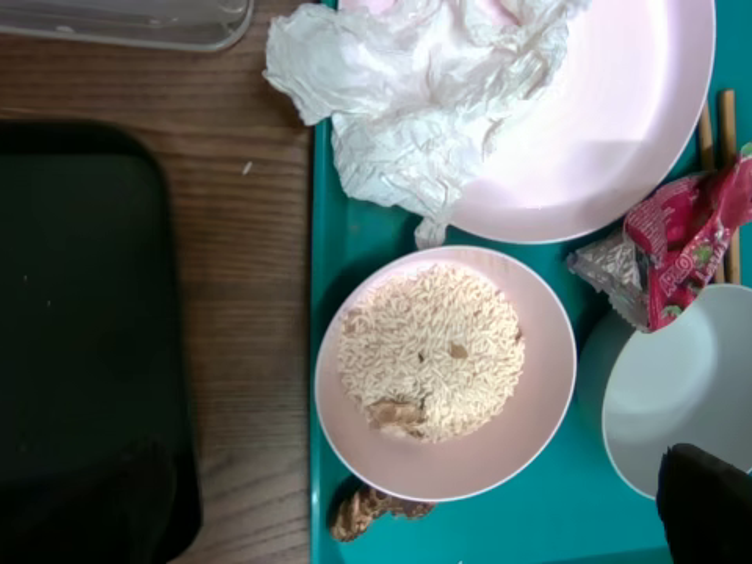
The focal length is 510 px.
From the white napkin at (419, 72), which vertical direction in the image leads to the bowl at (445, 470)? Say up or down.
down
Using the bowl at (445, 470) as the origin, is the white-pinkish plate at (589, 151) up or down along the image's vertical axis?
up
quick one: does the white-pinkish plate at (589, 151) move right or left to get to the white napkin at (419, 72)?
left
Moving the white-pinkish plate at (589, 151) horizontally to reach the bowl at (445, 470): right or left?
left
